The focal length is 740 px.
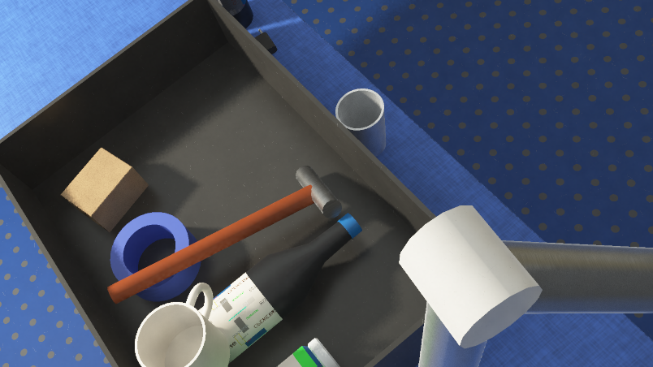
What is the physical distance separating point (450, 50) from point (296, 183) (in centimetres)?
114.1

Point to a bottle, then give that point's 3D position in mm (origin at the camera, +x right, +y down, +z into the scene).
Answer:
(274, 287), at (-63, 128, 911)

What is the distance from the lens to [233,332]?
0.901 metres

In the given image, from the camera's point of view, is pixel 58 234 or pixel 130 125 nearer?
pixel 58 234

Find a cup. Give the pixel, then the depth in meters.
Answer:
(363, 114), 1.040 meters

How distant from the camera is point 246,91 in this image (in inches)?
45.27

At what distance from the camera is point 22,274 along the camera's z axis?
6.617ft

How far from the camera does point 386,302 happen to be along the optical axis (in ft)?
3.112

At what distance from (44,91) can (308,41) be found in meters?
0.456

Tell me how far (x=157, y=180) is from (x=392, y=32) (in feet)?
3.925

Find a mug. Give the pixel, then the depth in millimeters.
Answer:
(180, 343), 894 millimeters

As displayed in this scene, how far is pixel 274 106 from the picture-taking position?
112.6cm

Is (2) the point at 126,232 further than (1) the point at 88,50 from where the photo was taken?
No

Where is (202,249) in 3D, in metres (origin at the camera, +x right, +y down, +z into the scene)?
(-0.161, 0.086, 0.961)

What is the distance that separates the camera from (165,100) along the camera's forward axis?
117.5cm

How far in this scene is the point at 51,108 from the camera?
41.99 inches

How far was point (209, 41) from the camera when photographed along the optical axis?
1177 mm

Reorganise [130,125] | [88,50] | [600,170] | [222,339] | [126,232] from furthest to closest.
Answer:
1. [600,170]
2. [88,50]
3. [130,125]
4. [126,232]
5. [222,339]

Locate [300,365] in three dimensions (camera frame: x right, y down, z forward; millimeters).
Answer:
(-31, 213, 865)

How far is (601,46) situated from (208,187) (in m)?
1.314
